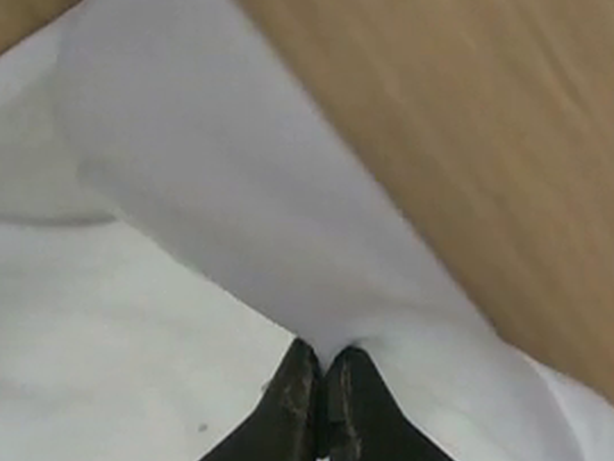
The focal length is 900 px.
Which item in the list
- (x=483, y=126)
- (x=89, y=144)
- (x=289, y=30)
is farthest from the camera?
(x=483, y=126)

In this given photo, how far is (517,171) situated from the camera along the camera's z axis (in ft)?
1.291

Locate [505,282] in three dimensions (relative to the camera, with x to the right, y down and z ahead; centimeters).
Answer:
(9.0, 2.4, 39.7)

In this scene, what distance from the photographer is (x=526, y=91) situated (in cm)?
39.1

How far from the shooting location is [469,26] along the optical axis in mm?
379

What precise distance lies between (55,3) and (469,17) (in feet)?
0.549

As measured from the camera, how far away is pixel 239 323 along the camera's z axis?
35.4 cm

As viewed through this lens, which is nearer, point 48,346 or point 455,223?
point 48,346

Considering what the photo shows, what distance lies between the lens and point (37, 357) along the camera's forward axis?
0.335 metres

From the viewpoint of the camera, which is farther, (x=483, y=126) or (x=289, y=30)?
(x=483, y=126)

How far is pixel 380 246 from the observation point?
36.3 centimetres

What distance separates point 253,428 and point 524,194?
30.9cm

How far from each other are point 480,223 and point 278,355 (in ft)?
0.352

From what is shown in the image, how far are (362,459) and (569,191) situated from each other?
1.088 feet

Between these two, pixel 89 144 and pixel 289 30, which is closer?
pixel 89 144

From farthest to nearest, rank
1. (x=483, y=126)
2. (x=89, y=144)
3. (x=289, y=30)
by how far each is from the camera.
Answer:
1. (x=483, y=126)
2. (x=289, y=30)
3. (x=89, y=144)

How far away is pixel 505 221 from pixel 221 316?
0.441 ft

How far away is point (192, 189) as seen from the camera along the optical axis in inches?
13.28

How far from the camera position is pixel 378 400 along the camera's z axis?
119 millimetres

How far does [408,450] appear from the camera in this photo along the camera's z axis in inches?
3.88

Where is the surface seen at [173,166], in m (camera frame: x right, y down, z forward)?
(-0.049, -0.023, 0.335)

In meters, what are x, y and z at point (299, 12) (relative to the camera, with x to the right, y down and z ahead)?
(-0.003, -0.086, 0.355)
